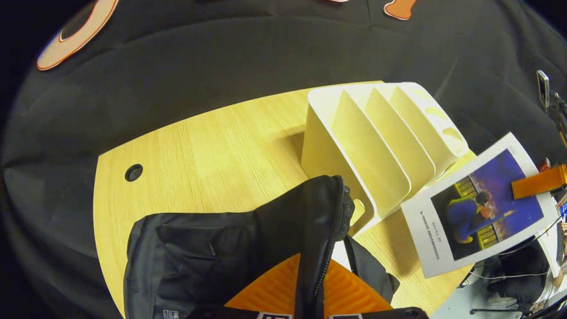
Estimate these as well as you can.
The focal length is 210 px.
[request] Does pixel column 430, row 191 appear closer to the camera than pixel column 275, row 145 in this picture?
[reply] Yes
[request] How far is pixel column 134, row 151 from where the picture was taken? Answer in centimetres. No need to be exact.
[reply] 47 centimeters
[request] Depth estimate for pixel column 350, row 58, please. Answer in centimetres. No need to be exact.
[reply] 57 centimeters
